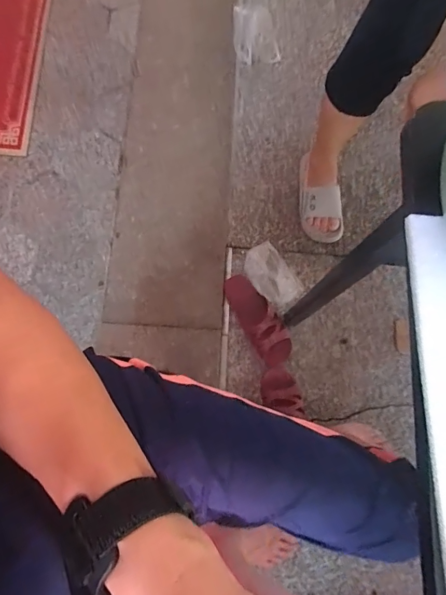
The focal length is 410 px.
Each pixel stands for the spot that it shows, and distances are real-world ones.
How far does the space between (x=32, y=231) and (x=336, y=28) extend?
1.099m

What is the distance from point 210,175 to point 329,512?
0.901 meters

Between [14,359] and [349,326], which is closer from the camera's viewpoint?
[14,359]

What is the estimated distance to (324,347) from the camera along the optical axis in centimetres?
102.6

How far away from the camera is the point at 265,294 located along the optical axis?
1025 millimetres

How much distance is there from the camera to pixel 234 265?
3.490ft

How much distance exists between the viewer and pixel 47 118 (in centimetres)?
112.5

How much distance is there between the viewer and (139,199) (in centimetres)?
107.3

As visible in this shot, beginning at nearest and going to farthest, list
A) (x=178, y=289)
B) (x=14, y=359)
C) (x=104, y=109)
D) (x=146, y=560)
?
(x=146, y=560) < (x=14, y=359) < (x=178, y=289) < (x=104, y=109)

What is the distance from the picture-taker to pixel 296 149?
1175 millimetres

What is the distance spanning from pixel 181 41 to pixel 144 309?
79.7 centimetres

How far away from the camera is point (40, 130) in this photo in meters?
1.115

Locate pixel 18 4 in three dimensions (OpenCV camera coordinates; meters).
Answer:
(-0.603, -0.863, 1.216)

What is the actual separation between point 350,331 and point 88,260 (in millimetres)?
690

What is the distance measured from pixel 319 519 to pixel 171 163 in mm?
941

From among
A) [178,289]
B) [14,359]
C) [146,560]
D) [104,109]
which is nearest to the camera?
[146,560]

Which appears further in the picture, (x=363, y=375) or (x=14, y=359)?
(x=363, y=375)

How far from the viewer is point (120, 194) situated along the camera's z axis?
42.41 inches

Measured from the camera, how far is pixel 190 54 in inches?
46.58

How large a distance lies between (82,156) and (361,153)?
31.01 inches

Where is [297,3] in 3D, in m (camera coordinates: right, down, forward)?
(0.235, -0.928, 1.303)

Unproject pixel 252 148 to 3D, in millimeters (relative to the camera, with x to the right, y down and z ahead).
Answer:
(82, -419, 1158)

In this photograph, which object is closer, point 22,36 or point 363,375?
point 363,375
